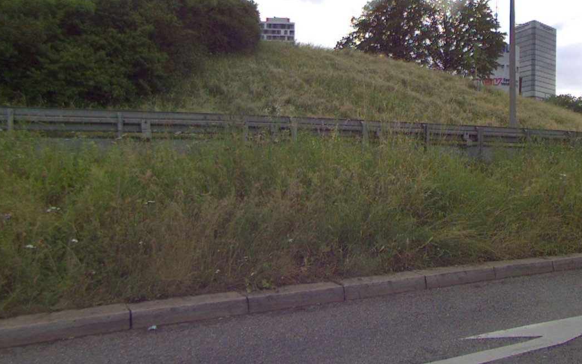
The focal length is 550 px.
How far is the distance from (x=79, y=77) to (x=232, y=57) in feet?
38.3

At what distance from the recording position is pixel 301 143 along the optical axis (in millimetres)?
7744

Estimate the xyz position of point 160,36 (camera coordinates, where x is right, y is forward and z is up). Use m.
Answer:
(-6.01, 25.38, 6.45)

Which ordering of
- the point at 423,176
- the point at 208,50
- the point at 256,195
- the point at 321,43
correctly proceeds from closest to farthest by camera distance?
the point at 256,195 < the point at 423,176 < the point at 208,50 < the point at 321,43

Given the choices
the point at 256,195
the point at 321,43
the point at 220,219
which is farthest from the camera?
the point at 321,43

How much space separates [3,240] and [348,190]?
363 centimetres

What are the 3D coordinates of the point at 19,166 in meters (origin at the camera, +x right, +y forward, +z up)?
(-3.13, 6.55, 0.19)

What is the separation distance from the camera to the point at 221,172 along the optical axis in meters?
6.91

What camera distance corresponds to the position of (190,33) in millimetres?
25921

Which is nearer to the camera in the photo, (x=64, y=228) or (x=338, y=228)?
(x=64, y=228)

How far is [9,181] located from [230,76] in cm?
2322

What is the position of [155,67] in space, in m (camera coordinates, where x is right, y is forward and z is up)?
(-5.90, 24.27, 4.87)

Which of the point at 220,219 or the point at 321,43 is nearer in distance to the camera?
the point at 220,219

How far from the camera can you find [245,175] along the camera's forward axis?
22.0 ft

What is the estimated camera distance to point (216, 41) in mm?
32909

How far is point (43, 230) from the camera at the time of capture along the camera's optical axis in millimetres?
5375

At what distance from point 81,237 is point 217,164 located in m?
1.93

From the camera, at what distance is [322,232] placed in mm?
6063

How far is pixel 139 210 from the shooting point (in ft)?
19.4

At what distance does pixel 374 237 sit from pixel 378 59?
34.4 meters

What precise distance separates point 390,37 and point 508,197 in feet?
154

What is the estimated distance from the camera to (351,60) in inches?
1473

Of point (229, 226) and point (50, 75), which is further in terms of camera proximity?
point (50, 75)
